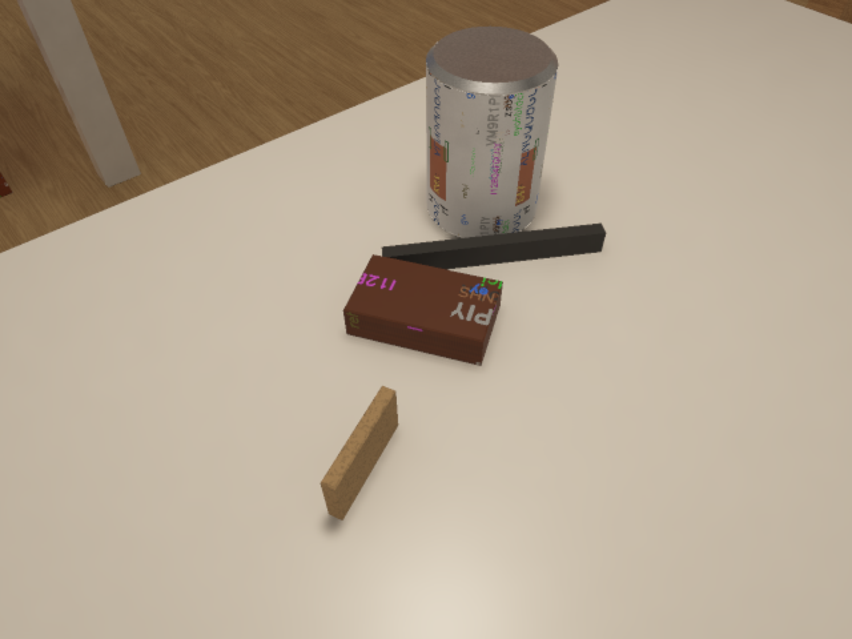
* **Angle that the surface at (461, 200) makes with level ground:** 90 deg
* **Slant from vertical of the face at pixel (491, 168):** 0 deg
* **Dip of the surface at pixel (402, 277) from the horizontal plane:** 0 deg
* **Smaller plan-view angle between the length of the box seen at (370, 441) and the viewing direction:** 26 deg
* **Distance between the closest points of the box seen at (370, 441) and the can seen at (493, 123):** 14 cm
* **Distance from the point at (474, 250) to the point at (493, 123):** 8 cm
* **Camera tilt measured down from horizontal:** 49 deg
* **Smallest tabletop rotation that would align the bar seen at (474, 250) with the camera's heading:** 82 deg
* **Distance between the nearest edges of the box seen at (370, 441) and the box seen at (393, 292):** 5 cm
